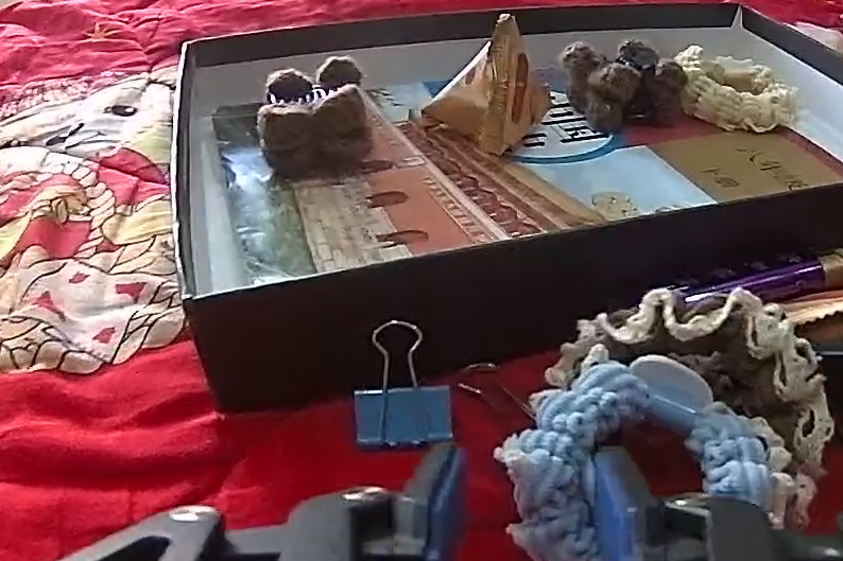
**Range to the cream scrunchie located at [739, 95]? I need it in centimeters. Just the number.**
36

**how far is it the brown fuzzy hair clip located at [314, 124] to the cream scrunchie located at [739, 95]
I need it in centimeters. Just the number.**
20

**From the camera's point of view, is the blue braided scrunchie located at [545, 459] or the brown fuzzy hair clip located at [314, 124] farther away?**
brown fuzzy hair clip

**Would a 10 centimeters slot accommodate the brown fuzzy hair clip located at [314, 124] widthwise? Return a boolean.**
true

